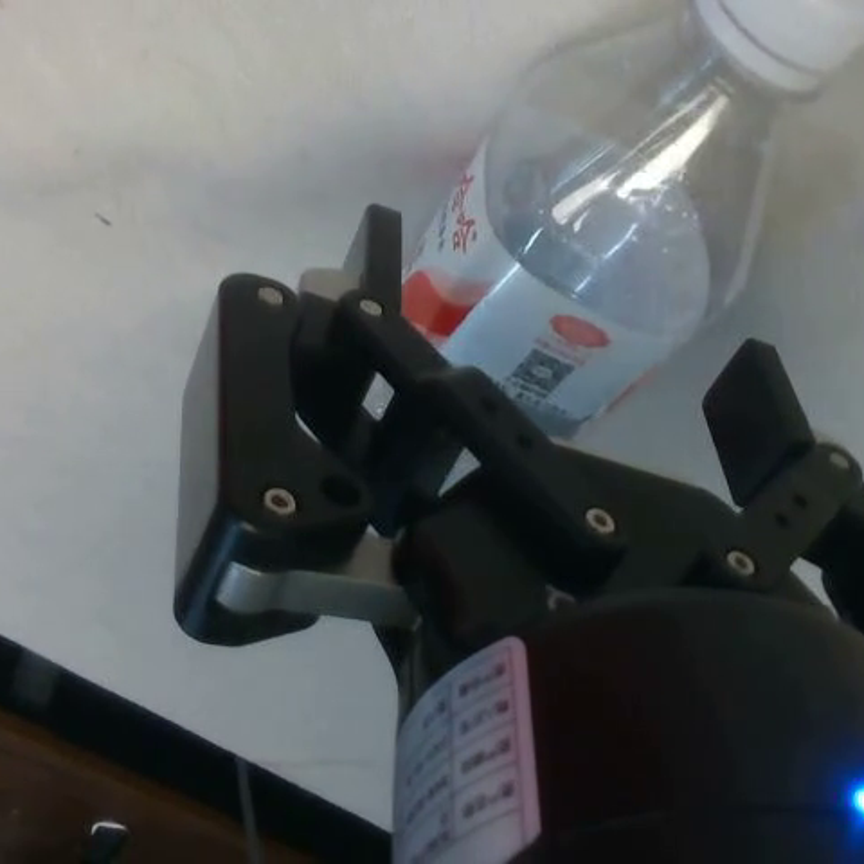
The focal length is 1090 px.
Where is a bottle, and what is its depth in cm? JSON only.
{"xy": [611, 252], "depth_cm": 22.9}
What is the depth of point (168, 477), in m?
0.426
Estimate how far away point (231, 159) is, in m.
0.296
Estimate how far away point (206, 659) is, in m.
0.555
